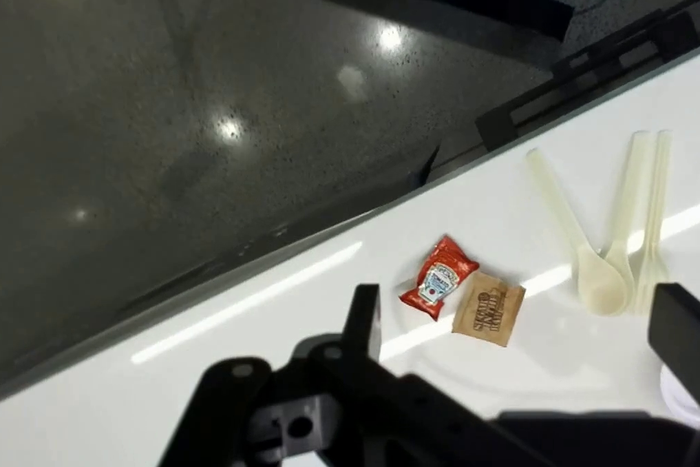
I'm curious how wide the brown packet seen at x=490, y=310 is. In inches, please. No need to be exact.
Roughly 2in.
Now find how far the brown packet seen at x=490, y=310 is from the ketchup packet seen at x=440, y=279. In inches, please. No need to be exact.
Just about 2in.
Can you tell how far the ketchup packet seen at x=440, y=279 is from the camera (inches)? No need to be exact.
Approximately 16in.
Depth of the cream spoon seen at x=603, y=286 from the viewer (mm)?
Looks like 406mm.
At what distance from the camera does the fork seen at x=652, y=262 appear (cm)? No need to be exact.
Estimated at 40cm.
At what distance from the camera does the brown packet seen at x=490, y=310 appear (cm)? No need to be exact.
That's 42cm.
